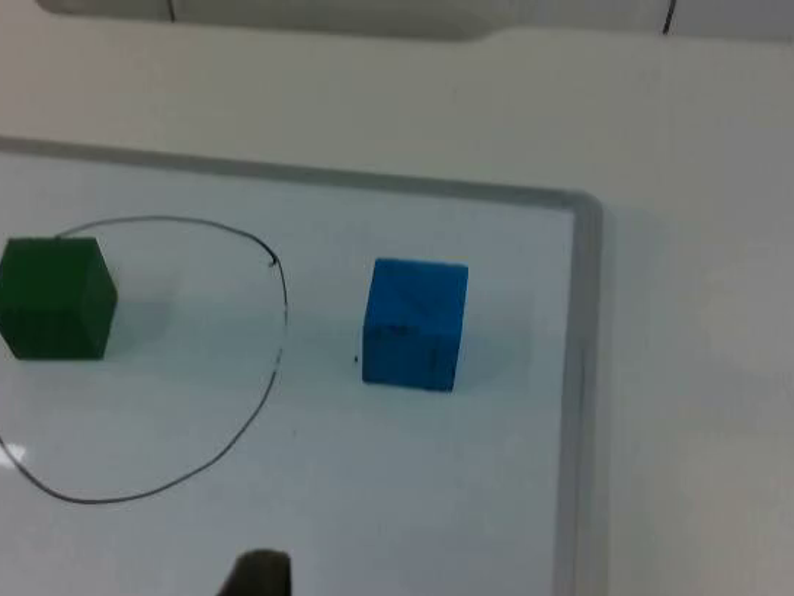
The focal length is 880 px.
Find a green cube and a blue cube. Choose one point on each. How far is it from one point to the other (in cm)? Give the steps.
Green cube: at (53, 297), depth ≈ 45.5 cm
Blue cube: at (415, 324), depth ≈ 42.9 cm
Difference across the image ≈ 18.3 cm
Depth difference = 45.5 - 42.9 = 2.6 cm
Total distance = √(difference across the image² + depth difference²) = √(18.3² + 2.6²) = 18.5 cm
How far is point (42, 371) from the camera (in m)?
0.490
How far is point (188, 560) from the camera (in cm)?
41.7
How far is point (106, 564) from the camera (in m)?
0.418
